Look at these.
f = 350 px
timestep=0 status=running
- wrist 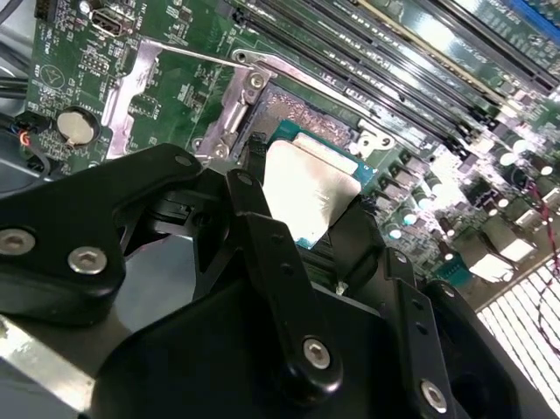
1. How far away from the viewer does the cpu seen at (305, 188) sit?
Approximately 15 cm.
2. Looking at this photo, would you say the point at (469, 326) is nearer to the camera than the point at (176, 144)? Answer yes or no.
Yes.
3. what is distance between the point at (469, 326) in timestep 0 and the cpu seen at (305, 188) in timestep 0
Approximately 8 cm.
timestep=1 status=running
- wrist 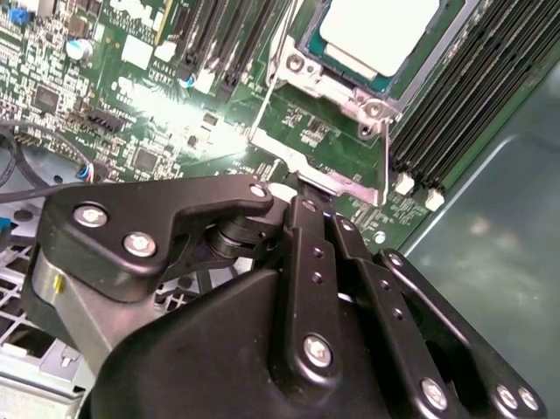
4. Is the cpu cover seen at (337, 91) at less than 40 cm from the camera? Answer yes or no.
Yes.
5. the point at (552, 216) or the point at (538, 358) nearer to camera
The point at (552, 216).
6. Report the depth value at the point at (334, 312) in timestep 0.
Approximately 8 cm.
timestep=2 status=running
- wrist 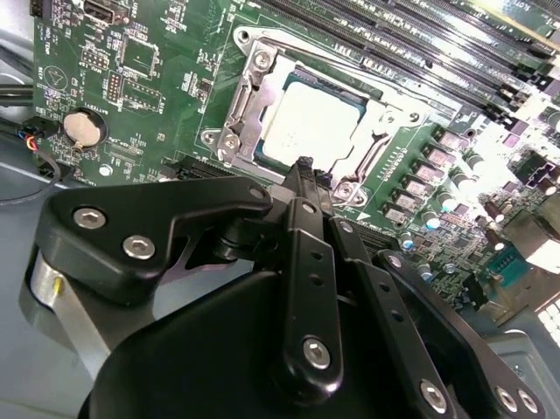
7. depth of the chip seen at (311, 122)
Approximately 18 cm.
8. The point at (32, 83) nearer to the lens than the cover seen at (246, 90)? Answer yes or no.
No.
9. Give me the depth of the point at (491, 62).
Approximately 16 cm.
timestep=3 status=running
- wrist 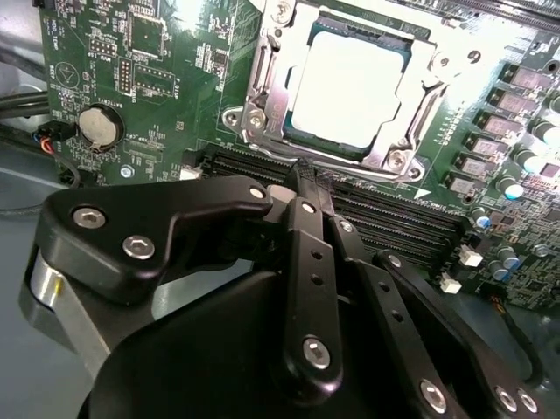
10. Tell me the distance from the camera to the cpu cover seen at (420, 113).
Approximately 15 cm.
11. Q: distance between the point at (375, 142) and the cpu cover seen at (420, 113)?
Approximately 2 cm.
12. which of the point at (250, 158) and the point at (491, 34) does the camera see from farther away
The point at (250, 158).
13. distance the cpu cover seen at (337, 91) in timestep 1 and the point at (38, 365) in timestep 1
Approximately 20 cm.
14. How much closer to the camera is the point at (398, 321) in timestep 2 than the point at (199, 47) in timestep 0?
9 cm.
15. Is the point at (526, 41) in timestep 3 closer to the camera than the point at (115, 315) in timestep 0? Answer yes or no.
No.
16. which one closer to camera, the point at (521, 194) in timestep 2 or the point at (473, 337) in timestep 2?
The point at (473, 337) in timestep 2.
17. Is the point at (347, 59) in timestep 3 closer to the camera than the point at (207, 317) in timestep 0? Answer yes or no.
No.
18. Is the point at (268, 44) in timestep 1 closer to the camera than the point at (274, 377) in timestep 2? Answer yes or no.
No.
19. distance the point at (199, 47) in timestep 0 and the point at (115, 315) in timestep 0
Approximately 15 cm.
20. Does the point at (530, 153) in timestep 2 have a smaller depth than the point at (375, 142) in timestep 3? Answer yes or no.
No.
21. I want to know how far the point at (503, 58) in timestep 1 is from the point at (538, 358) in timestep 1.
Approximately 18 cm.
